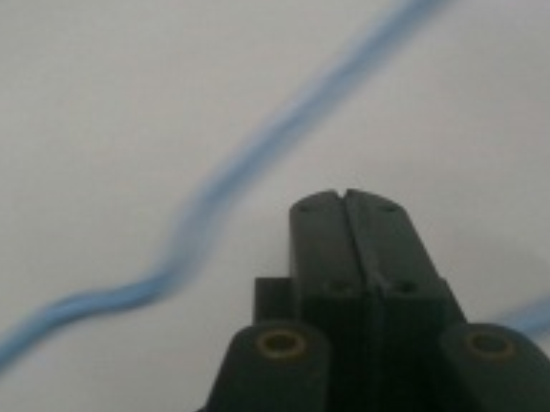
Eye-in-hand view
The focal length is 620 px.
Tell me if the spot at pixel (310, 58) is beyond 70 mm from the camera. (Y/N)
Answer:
Y
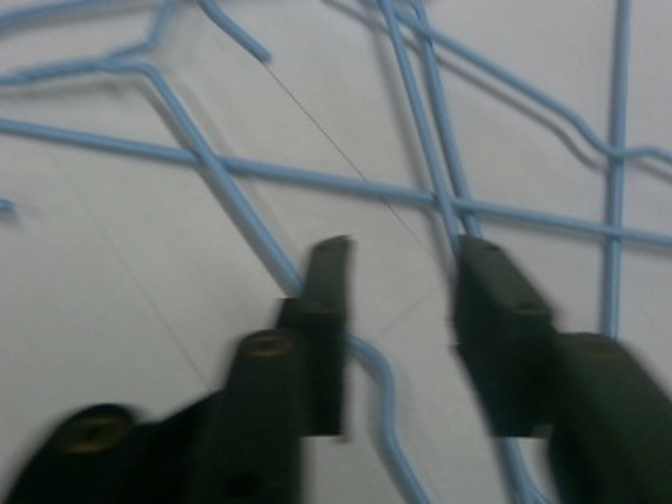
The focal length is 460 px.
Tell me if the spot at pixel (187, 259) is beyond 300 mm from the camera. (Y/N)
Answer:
N
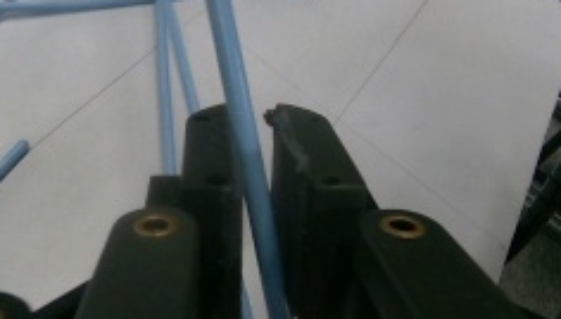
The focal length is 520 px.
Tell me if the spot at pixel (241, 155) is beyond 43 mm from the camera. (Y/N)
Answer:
Y
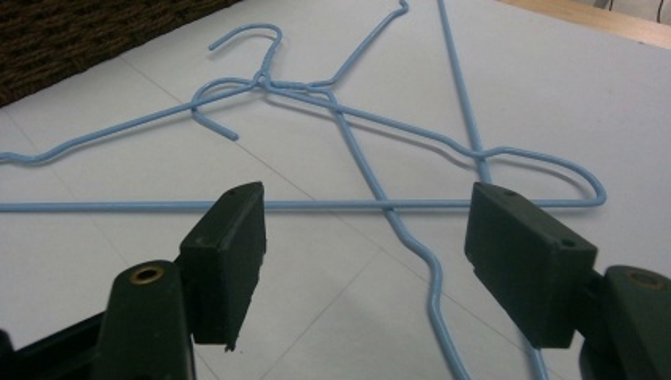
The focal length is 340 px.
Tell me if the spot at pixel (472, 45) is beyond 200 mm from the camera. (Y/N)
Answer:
Y
